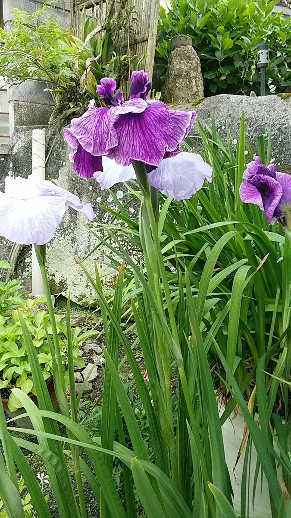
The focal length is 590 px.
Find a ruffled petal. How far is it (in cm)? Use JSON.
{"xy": [148, 132], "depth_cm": 75.3}
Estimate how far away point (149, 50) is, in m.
2.144
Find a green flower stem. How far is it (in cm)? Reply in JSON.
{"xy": [159, 273], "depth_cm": 80.7}
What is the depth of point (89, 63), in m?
2.055
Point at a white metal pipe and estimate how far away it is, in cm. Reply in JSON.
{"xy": [41, 174], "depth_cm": 219.2}
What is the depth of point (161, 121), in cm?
75.8
